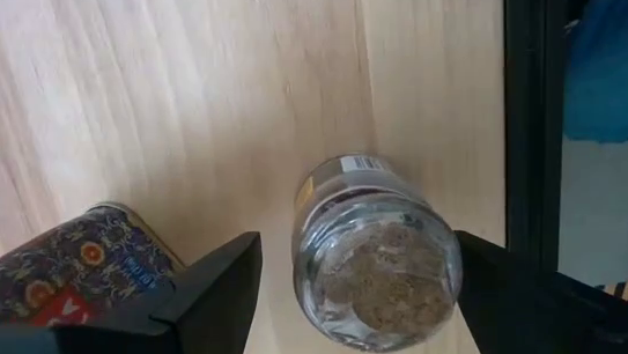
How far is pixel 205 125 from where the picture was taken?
12.5cm

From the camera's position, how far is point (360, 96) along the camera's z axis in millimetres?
125

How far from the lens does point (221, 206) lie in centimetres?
13.2

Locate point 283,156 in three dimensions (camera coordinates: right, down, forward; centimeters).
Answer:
(-1.0, -0.7, 12.9)

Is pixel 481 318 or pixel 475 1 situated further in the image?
pixel 475 1

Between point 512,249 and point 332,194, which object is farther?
point 512,249

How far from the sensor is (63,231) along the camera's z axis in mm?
108

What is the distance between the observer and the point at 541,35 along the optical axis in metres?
0.119

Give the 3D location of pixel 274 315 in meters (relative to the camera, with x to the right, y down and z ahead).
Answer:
(-0.015, 0.054, 0.144)

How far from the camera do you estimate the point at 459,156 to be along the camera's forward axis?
0.429ft

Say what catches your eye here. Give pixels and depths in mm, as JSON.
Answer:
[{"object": "small round jar", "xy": [376, 268], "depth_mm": 82}, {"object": "red tin", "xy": [58, 278], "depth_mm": 95}]

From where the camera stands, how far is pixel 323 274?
0.083 meters

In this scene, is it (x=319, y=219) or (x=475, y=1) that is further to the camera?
(x=475, y=1)

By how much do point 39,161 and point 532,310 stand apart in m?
0.148

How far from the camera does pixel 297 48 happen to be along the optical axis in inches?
4.73

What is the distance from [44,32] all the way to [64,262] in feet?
0.235

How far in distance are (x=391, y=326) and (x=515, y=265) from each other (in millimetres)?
30

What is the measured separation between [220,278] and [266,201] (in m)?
0.057
